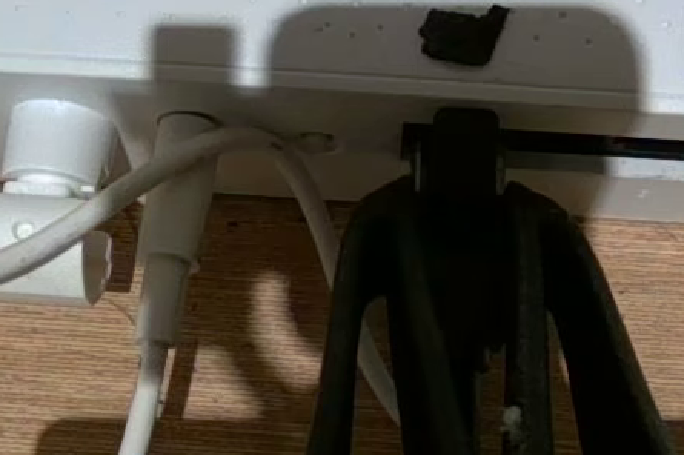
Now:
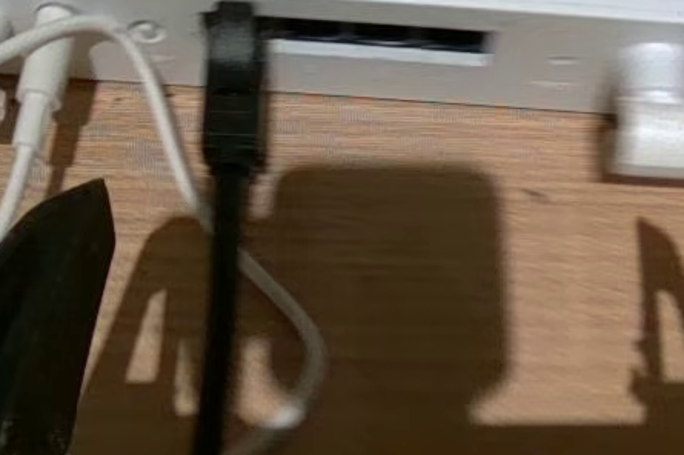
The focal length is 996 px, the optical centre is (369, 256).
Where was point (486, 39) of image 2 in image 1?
out of view
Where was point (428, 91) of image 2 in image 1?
out of view
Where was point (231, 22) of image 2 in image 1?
[453, 138]
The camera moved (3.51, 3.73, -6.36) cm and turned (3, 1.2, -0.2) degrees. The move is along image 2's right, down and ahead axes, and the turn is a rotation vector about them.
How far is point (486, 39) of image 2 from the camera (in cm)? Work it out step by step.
In image 1: out of view, so can't triangulate
Estimated depth ≈ 20.1 cm
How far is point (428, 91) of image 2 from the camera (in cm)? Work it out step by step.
In image 1: out of view, so can't triangulate
Estimated depth ≈ 21.6 cm
